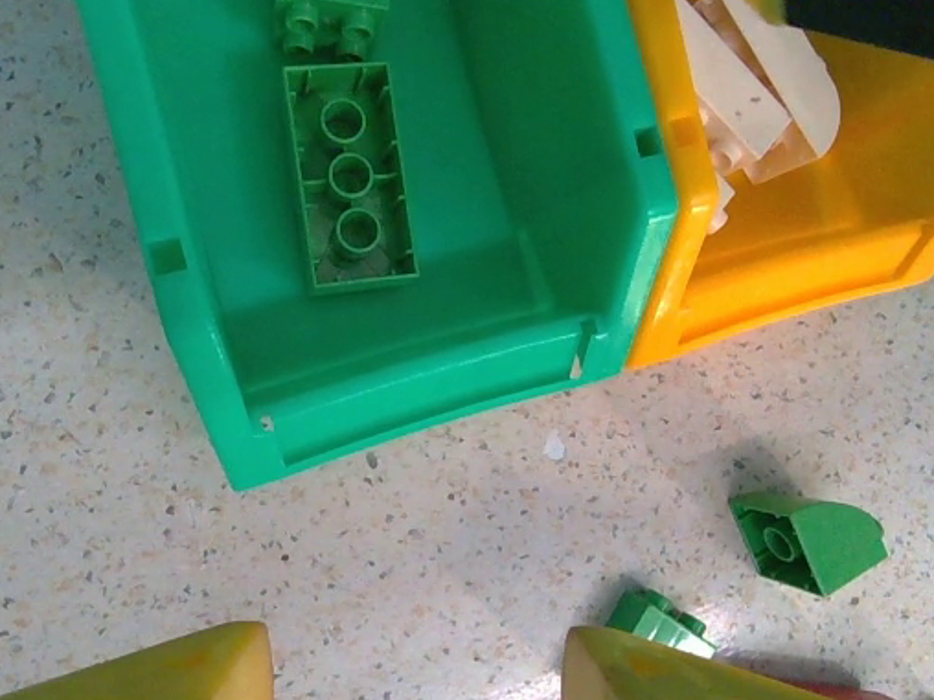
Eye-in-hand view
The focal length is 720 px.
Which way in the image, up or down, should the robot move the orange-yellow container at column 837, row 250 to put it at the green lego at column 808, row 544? down
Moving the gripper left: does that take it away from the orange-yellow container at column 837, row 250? yes
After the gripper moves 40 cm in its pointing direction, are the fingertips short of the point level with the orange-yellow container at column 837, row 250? no
